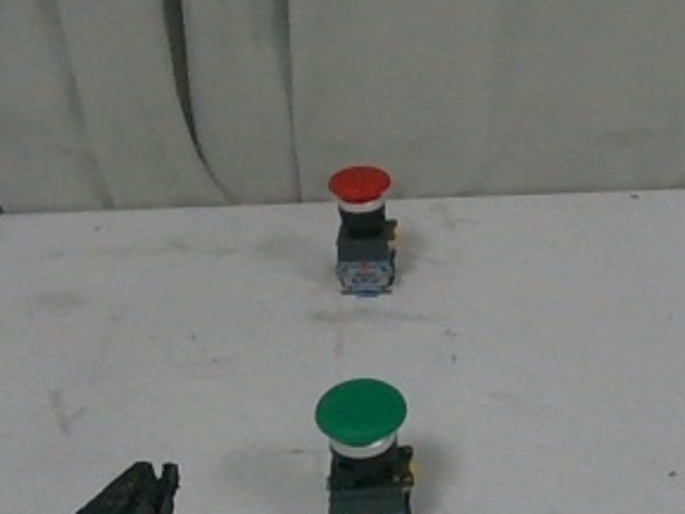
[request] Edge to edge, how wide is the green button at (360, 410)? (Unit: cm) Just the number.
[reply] 3.7
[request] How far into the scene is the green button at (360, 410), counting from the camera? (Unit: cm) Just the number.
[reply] 39.9
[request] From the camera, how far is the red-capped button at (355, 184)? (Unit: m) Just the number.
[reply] 0.581
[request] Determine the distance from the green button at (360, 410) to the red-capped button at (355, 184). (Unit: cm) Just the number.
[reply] 21.3
